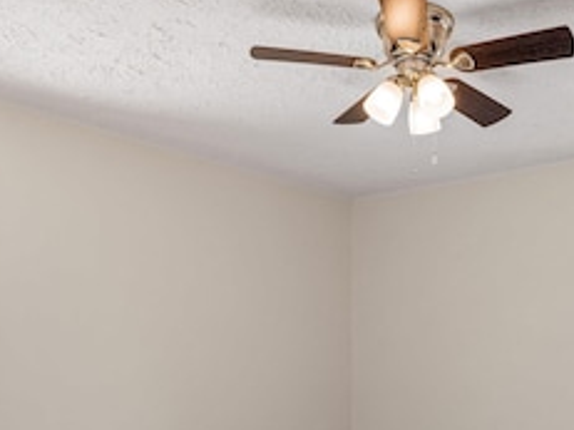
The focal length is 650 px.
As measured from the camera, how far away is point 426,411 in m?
4.30

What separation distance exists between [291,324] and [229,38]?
7.65 feet

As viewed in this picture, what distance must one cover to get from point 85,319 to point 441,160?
2169 mm

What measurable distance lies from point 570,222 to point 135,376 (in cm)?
266

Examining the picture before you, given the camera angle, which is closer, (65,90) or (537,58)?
(537,58)

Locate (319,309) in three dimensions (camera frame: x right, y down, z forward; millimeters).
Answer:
(253, 693, 4712)

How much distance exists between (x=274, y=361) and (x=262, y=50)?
8.78 ft

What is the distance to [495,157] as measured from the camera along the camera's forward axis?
3.86m

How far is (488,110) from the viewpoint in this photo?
2287 millimetres

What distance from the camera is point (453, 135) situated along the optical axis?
139 inches

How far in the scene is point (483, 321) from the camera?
4.08 metres

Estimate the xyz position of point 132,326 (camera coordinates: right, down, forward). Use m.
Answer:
(-0.80, 0.64, 3.78)

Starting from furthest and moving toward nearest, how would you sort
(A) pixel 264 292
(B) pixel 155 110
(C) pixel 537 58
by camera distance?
(A) pixel 264 292 > (B) pixel 155 110 > (C) pixel 537 58

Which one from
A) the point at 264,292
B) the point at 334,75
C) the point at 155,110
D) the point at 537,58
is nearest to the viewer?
the point at 537,58

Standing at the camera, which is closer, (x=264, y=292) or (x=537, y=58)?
(x=537, y=58)

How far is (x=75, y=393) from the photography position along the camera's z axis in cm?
352

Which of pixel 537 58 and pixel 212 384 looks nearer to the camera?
pixel 537 58

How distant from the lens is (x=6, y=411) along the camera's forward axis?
129 inches

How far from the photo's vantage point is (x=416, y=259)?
4.55 m

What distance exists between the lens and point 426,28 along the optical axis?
2031 mm

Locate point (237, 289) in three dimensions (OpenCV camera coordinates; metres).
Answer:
(-0.28, 0.50, 4.28)

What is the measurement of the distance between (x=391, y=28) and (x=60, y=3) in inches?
45.3

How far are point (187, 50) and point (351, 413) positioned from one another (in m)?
2.99
